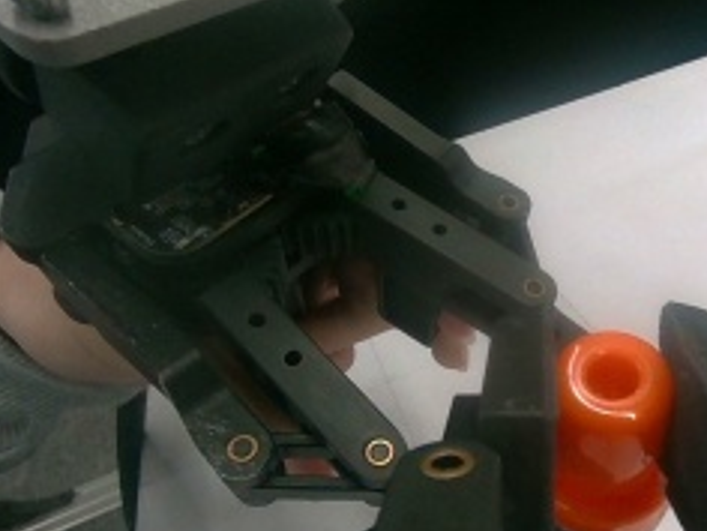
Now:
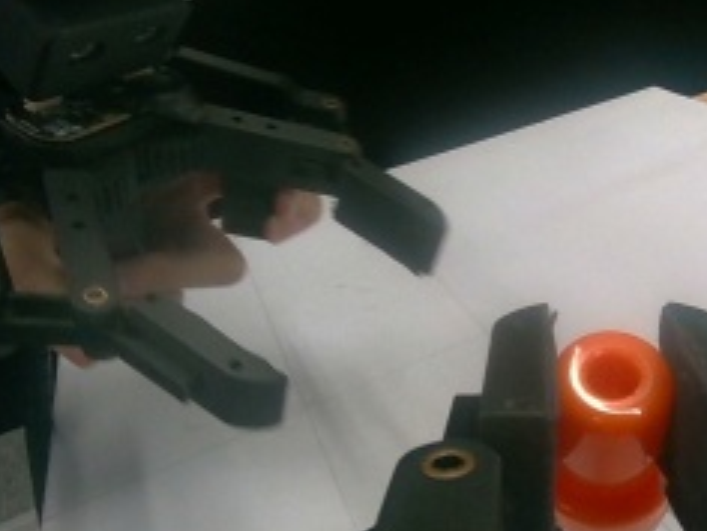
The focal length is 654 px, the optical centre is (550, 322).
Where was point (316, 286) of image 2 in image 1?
hidden
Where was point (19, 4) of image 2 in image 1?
moved
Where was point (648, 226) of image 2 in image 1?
out of view
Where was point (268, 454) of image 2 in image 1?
hidden
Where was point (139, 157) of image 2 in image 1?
moved
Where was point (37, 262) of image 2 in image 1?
hidden
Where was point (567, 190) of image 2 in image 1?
[651, 158]
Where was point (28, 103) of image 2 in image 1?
moved
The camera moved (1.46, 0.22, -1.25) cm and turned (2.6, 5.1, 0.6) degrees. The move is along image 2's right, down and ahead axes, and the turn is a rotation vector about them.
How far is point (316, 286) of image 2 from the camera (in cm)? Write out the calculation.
Same point in image 1: hidden, so can't triangulate
Estimated depth ≈ 38.2 cm
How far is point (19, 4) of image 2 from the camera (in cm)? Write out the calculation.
Same point in image 1: it moved, so can't triangulate
Estimated depth ≈ 14.3 cm
